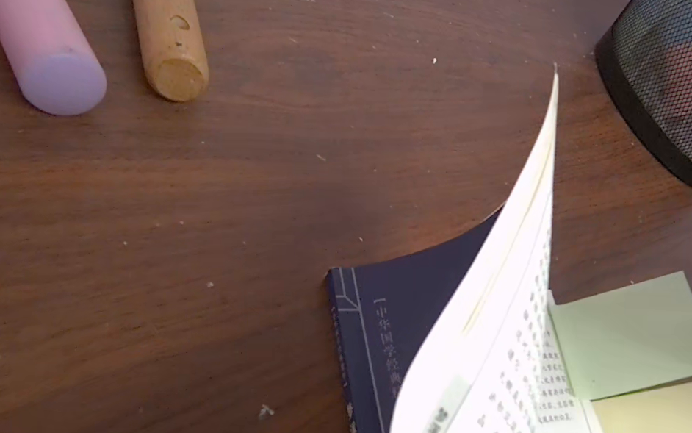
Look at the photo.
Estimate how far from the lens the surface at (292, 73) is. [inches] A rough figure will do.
It's about 10 inches away.

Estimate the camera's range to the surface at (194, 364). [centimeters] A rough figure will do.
Close to 17 centimeters.

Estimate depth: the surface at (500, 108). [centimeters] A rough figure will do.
Roughly 34 centimeters.

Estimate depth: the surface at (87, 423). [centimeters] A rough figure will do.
The camera is 14 centimeters from the surface at (87, 423).

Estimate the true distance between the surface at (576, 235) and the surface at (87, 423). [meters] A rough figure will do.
I get 0.28 meters.

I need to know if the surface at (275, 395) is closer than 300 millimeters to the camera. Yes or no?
Yes.

